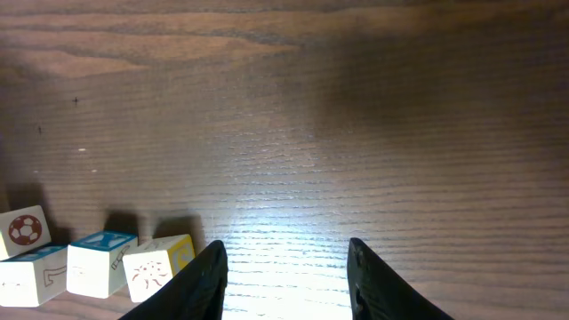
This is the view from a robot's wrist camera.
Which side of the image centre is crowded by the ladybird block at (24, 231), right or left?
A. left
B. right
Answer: A
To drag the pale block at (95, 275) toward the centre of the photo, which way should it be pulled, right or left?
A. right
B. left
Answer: A
